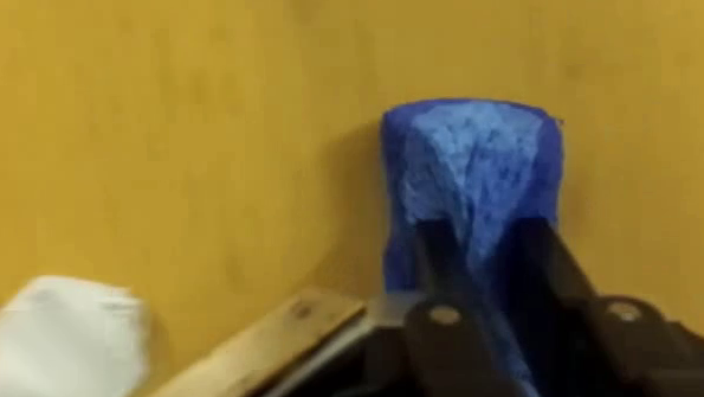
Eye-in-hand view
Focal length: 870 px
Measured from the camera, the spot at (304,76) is 19.1 cm away.
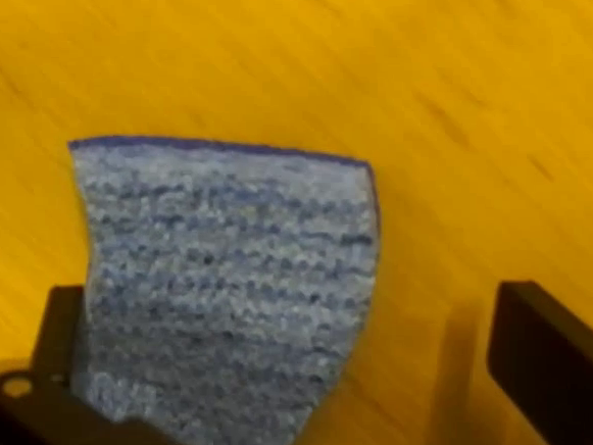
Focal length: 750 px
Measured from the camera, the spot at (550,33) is 17.1 cm away.
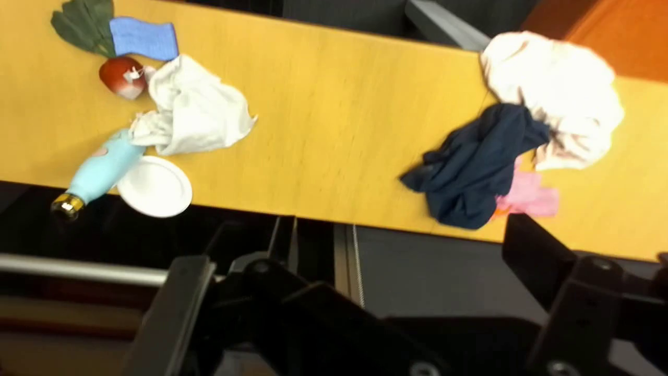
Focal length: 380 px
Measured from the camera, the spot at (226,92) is 75.6 cm away.
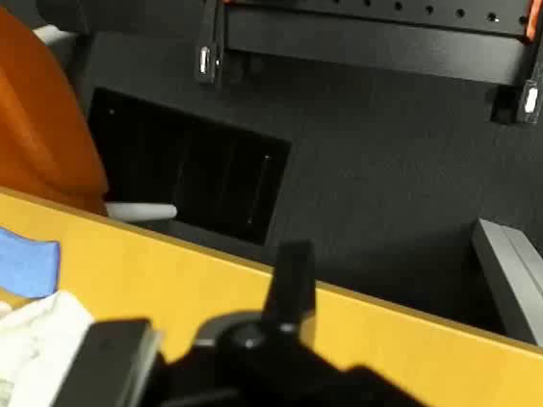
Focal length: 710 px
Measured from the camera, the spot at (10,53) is 99.3 cm away.
